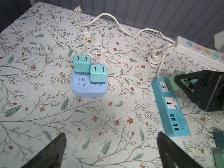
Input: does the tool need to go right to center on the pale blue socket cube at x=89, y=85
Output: No.
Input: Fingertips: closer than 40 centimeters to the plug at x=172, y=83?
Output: Yes.
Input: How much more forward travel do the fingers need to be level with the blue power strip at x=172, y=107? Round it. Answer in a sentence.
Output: For the fingertips to be even with the blue power strip at x=172, y=107, the arm must advance 14 centimeters.
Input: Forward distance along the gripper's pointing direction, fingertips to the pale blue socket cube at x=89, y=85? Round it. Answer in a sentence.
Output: Depth-wise, along the approach, the pale blue socket cube at x=89, y=85 lies in front of the fingers by 16 centimeters.
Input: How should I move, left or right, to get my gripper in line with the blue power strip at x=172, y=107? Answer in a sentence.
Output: Measured against the claw, the blue power strip at x=172, y=107 lies right.
